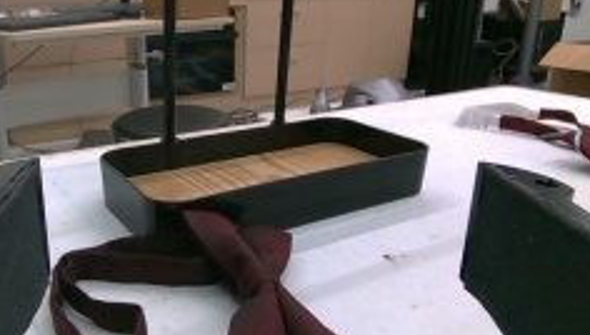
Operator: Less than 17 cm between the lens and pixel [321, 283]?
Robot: No
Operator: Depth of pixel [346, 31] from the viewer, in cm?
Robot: 333 cm
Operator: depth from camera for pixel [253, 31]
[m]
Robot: 2.93 m
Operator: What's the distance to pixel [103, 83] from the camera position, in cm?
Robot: 197 cm
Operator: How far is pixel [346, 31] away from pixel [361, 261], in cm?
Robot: 317 cm
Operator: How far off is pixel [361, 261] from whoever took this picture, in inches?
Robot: 11 in
